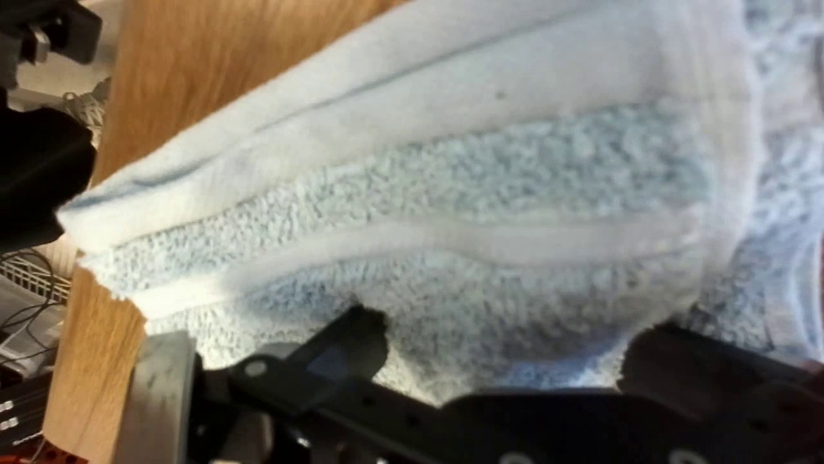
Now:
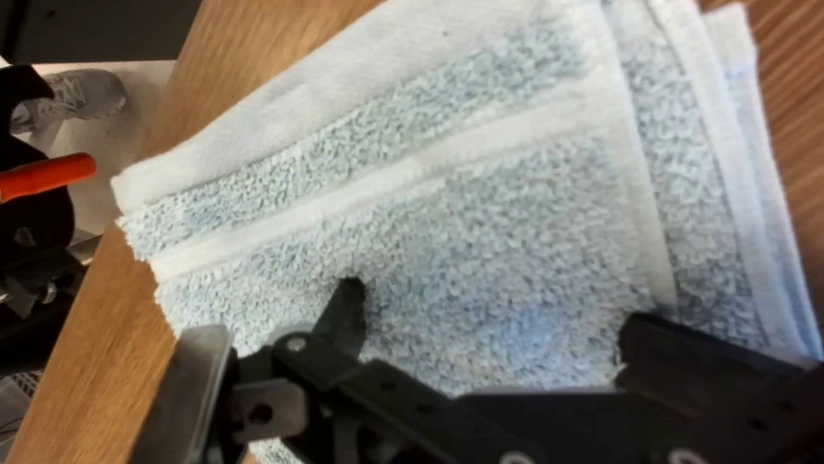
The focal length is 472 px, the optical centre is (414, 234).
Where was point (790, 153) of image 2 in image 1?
out of view
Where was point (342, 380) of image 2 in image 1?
on the gripper
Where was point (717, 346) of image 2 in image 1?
on the gripper
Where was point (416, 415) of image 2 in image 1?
on the gripper
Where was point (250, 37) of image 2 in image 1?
out of view
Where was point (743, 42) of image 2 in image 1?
out of view
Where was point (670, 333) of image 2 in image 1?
on the gripper
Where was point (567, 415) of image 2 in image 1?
on the gripper
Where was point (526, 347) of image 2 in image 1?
out of view
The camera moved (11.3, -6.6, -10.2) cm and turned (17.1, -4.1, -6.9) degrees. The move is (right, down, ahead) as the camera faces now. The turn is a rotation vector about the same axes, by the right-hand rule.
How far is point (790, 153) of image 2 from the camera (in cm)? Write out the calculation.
Match in image 1: out of view, so can't triangulate
Estimated depth: about 11.2 cm
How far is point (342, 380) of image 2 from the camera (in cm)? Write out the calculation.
Match in image 1: it moves with the camera, so can't triangulate
Estimated depth: about 8.9 cm
